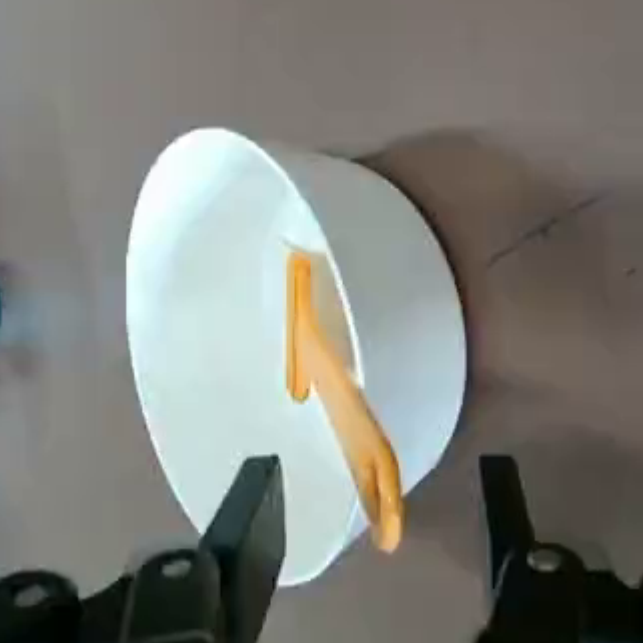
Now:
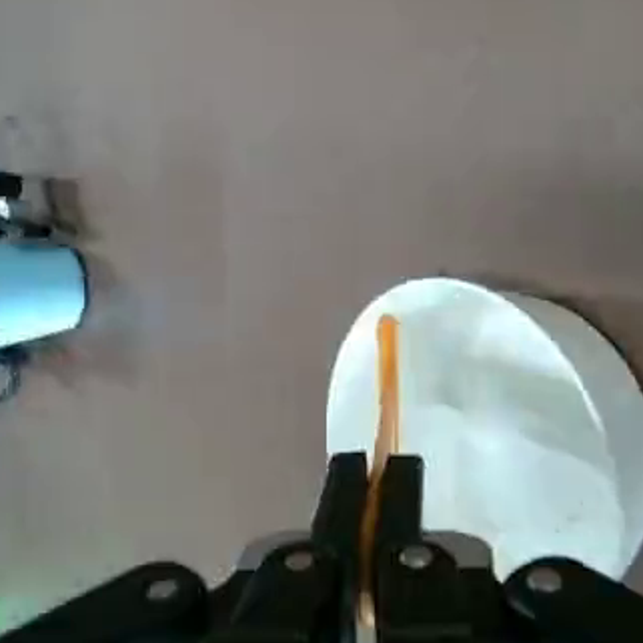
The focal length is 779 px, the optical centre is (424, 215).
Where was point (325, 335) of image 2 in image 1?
hidden
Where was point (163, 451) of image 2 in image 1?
[63, 449]
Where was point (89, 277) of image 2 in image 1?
out of view
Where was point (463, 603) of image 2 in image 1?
on the gripper
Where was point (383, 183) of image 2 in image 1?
[178, 81]
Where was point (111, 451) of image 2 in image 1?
[28, 466]
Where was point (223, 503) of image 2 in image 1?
[111, 487]
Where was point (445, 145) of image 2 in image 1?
[218, 17]
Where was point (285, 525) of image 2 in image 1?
[158, 492]
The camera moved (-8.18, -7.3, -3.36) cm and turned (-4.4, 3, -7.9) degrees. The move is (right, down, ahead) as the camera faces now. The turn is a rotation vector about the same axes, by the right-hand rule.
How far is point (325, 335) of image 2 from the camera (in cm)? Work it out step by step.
In image 1: hidden, so can't triangulate
Depth by eye ~ 34.7 cm
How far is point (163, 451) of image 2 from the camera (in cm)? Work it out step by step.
In image 1: (63, 449)
Lens distortion: small
With the camera's turn undone = (63, 449) rotated by (4.4, -3, 7.9) degrees = (-6, 336)
Shift in x = -6 - 163 = -169 px
Pixels from centre = -6 - 424 = -430 px
Depth = (focal length * move right - pixels from centre * move ahead) / shift = (779 * (-8.18) - (-430) * (-3.36)) / (-169) = (-6372.22 - 1444.8) / (-169) = -7817.02 / (-169) = 46.3 cm
